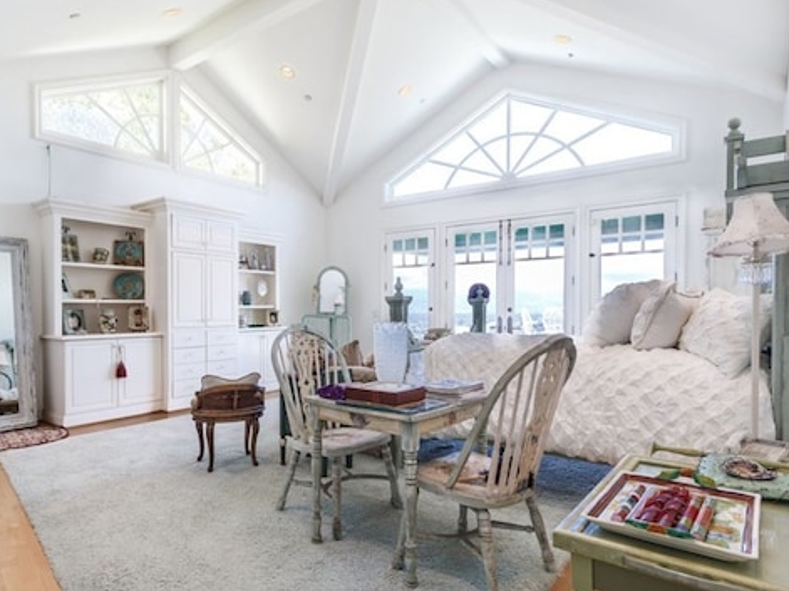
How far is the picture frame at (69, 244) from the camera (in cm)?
512.1
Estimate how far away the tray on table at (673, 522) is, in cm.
111.5
